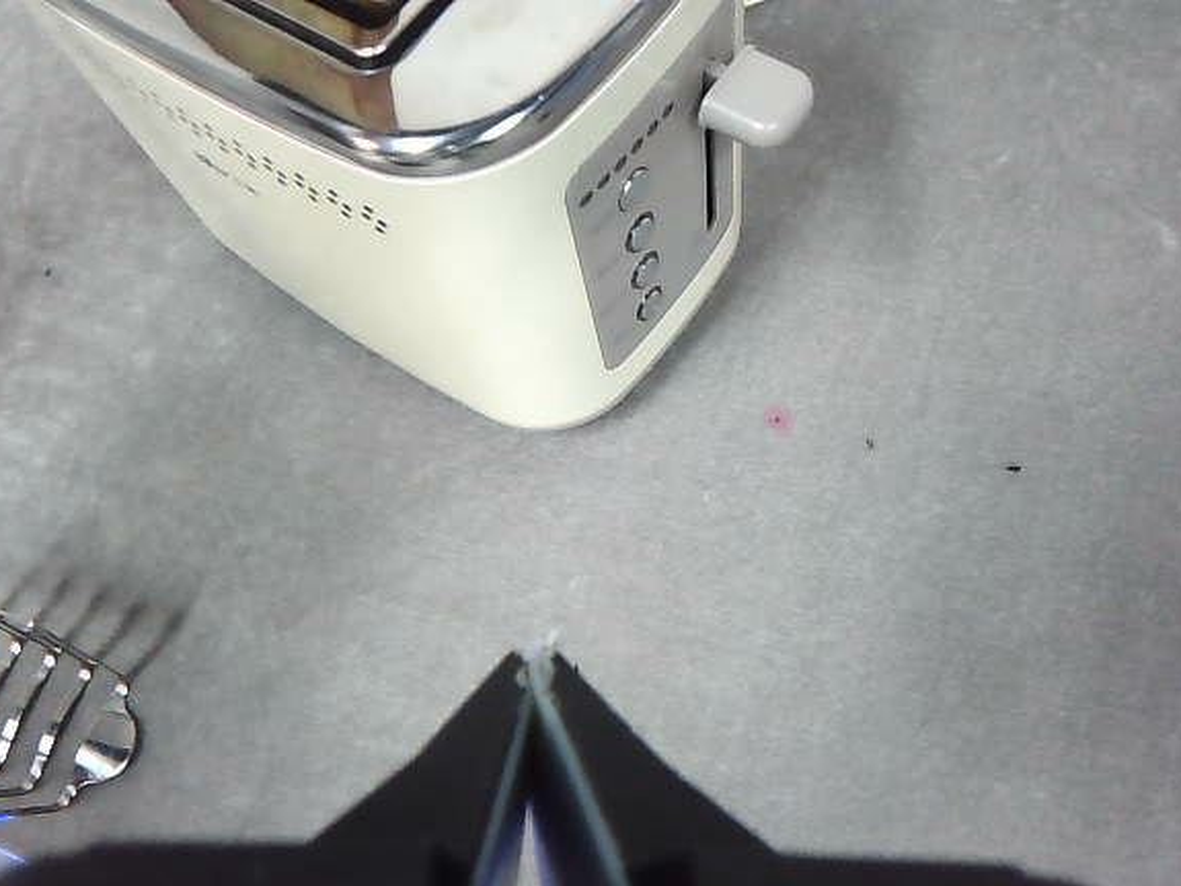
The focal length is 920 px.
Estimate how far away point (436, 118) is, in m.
0.238
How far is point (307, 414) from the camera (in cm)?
42.8
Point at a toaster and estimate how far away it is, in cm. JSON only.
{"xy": [522, 159], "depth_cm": 24.4}
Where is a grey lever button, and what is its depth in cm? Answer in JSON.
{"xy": [760, 97], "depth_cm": 28.1}
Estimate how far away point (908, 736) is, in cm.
33.4
